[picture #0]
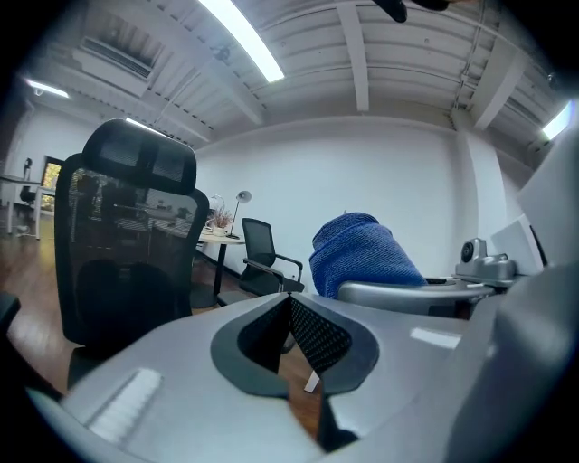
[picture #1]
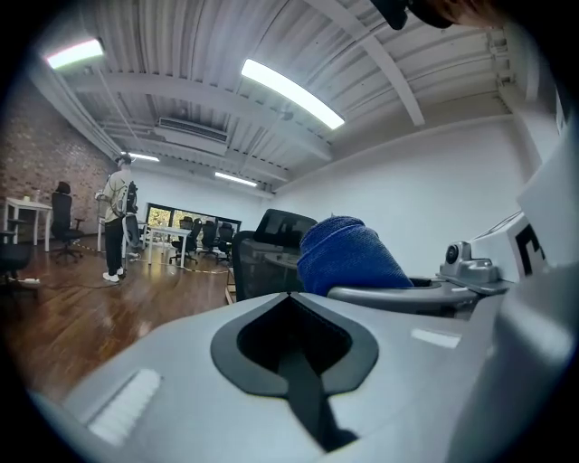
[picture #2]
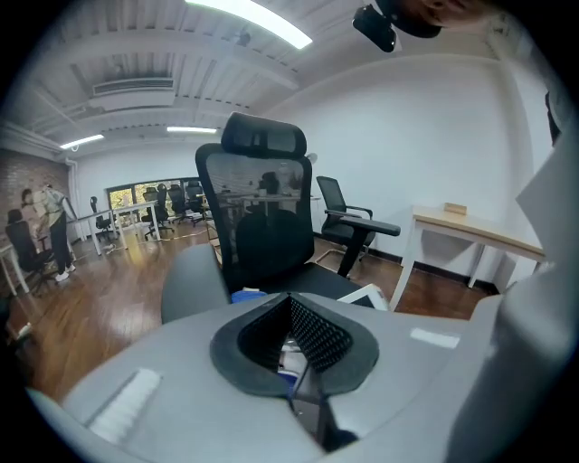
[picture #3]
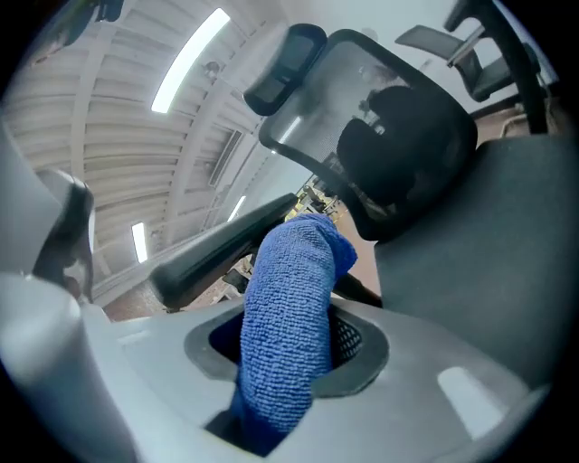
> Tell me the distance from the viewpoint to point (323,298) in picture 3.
0.06 m
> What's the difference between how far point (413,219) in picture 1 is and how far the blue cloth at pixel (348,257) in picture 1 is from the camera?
1.28 m
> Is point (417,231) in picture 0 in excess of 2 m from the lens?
no
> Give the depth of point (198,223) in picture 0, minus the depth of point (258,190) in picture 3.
-4.80 m
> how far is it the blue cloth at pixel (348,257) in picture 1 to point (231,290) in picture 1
2.14 m
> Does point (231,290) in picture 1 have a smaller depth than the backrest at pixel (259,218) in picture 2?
no
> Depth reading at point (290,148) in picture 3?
0.42 m
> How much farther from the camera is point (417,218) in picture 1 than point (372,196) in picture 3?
1.01 m
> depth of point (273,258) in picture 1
0.66 m
